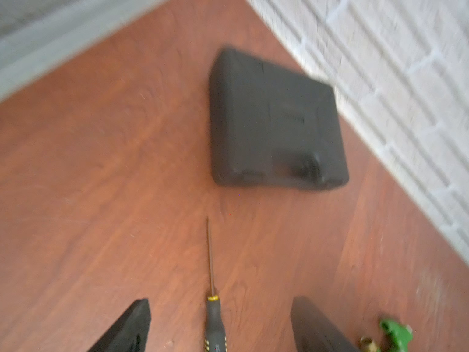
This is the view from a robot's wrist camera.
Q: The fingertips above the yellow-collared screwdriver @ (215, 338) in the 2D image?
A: yes
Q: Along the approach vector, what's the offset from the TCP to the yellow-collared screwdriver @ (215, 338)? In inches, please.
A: 3.4 inches
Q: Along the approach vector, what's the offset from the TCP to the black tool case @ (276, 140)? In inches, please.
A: 9.0 inches
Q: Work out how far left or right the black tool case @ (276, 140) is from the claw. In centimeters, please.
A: right by 7.7 centimeters
